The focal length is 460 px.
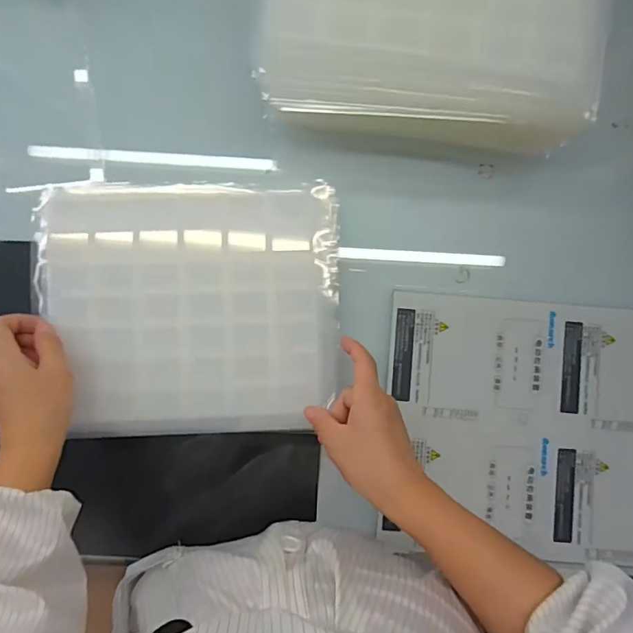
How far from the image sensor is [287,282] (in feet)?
1.454

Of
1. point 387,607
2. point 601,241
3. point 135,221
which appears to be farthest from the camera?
point 601,241

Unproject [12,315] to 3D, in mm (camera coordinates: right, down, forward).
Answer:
(-276, -1, 417)

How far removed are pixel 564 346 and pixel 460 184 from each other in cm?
23.8

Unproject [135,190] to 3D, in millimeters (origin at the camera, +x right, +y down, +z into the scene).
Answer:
(-177, -123, 446)

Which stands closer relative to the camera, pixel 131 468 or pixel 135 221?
pixel 135 221

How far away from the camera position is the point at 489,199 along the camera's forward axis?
0.582 meters

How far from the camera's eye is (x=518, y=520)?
1.601 feet

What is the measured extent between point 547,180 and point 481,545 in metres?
0.428

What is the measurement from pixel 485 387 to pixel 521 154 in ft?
0.820

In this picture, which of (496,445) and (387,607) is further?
(496,445)

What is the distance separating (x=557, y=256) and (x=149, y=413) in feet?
1.662

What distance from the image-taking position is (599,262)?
544 mm

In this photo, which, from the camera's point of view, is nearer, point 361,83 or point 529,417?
point 361,83

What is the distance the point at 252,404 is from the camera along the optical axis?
43.9 cm

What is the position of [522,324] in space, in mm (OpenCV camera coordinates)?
(222, 8, 492)

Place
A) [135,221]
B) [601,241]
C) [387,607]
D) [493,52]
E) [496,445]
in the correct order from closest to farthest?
[387,607], [493,52], [135,221], [496,445], [601,241]

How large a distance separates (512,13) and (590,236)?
0.287m

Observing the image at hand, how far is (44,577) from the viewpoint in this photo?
1.077 feet

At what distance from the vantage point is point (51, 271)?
1.430 ft

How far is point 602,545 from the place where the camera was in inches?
19.25

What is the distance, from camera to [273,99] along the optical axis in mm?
389

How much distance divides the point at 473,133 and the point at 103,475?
22.96 inches
